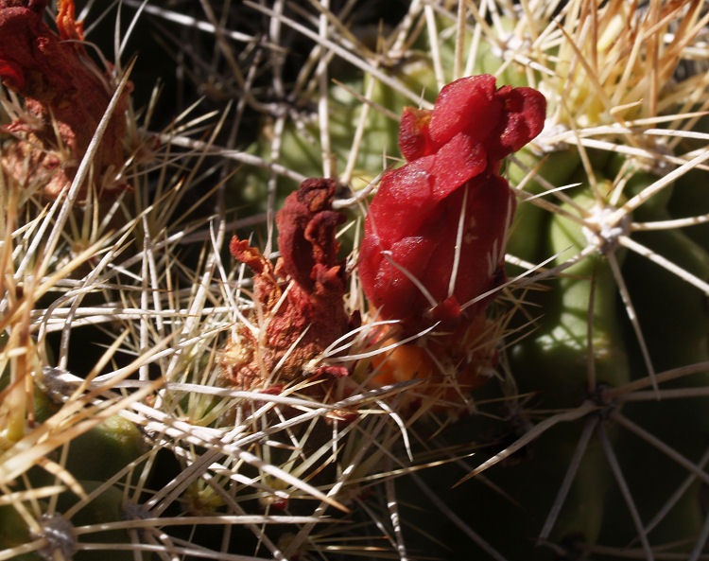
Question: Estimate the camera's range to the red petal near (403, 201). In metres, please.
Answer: 0.138m

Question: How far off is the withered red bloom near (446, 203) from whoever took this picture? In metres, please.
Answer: 0.139m

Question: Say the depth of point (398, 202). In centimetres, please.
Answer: 13.9cm

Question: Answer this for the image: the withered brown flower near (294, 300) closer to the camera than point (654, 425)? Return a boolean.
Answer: true

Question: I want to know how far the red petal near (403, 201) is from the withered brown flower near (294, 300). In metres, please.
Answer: 0.018m

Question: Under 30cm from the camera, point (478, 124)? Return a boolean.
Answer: true

